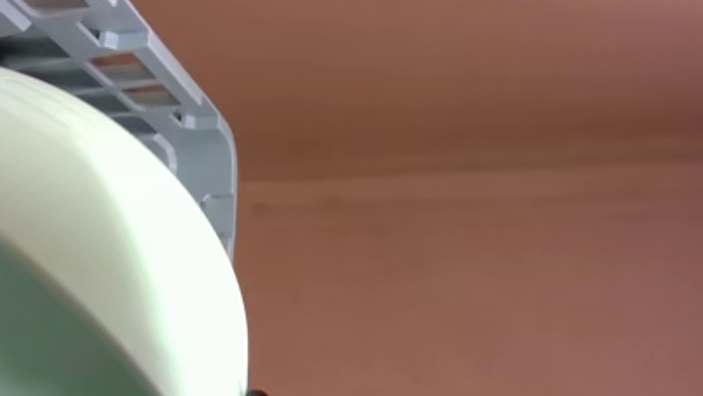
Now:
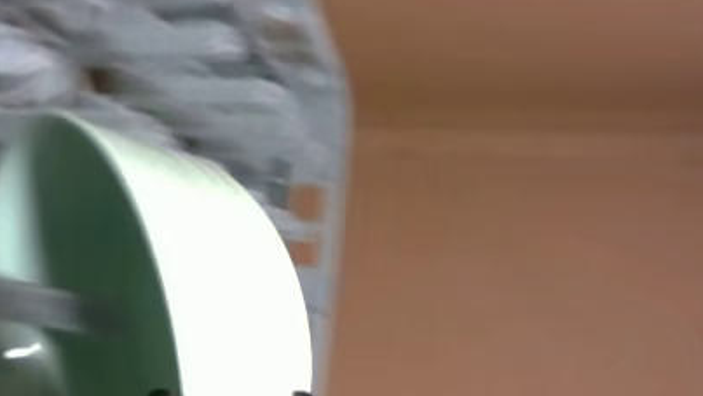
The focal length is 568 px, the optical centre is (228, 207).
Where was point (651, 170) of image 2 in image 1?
[590, 204]
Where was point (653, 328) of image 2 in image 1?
[612, 380]
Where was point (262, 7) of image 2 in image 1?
[82, 33]
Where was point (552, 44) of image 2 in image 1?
[458, 73]
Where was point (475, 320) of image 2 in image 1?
[420, 382]
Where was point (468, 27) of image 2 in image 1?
[364, 58]
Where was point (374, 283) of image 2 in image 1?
[308, 347]
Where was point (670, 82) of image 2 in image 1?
[593, 109]
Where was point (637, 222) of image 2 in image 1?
[582, 262]
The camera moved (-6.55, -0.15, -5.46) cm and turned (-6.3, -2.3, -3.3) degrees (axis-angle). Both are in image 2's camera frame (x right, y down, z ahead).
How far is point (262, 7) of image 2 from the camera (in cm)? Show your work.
Match in image 1: (82, 33)
Lens distortion: small
With the camera's turn undone = (82, 33) rotated by (6.3, 2.3, 3.3) degrees = (113, -44)
Disparity in x = 113 - 262 = -149 px
Pixels from centre = 113 - 228 = -115 px
Depth = (focal length * move right - pixels from centre * move ahead) / disparity = (568 * (-6.55) - (-115) * (-5.46)) / (-149) = (-3720.4 - 627.9) / (-149) = -4348.3 / (-149) = 29.2 cm
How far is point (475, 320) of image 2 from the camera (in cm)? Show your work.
Match in image 1: (420, 382)
Lens distortion: small
With the camera's turn undone = (420, 382) rotated by (6.3, 2.3, 3.3) degrees = (431, 329)
Disparity in x = 431 - 475 = -44 px
Pixels from centre = 431 - 228 = 203 px
Depth = (focal length * move right - pixels from centre * move ahead) / disparity = (568 * (-6.55) - 203 * (-5.46)) / (-44) = (-3720.4 - (-1108.38)) / (-44) = -2612.02 / (-44) = 59.4 cm
